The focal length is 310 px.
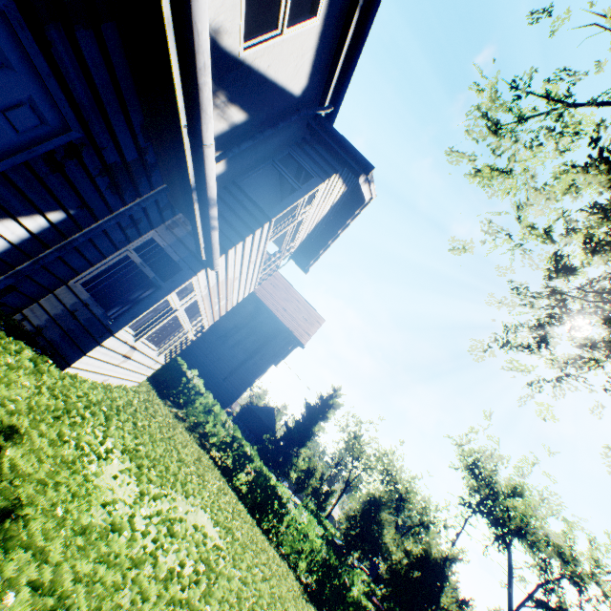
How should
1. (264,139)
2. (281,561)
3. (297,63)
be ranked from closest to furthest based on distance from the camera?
1. (297,63)
2. (264,139)
3. (281,561)

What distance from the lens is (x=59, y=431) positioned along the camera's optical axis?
11.5 ft

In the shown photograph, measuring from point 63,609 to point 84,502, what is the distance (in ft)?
3.85

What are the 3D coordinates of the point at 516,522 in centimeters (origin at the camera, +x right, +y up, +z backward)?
(2047, -2103, -2958)

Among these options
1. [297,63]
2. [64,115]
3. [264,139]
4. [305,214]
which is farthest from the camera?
[305,214]

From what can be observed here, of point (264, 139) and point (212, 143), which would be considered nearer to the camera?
point (212, 143)

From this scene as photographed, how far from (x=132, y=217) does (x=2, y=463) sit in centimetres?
369

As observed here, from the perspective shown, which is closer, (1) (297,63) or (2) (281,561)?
(1) (297,63)

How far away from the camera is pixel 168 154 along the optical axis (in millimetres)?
3943

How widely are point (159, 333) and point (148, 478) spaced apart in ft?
12.0

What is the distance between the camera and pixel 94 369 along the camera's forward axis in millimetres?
5391

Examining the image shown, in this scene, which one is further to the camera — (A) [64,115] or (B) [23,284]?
(B) [23,284]

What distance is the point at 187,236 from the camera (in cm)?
569

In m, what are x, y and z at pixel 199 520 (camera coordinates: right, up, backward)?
(-2.11, -4.26, -6.05)

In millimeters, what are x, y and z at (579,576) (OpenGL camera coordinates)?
(24426, -24086, -27188)

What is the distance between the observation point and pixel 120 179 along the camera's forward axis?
4156 millimetres

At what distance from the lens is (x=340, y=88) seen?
5.83m

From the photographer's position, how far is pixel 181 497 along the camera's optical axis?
600 cm

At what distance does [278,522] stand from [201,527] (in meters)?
8.22

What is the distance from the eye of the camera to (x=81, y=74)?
2.89m

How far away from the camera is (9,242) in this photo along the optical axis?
3.66 m

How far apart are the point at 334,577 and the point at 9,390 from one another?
47.3ft

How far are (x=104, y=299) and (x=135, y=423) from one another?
2591mm
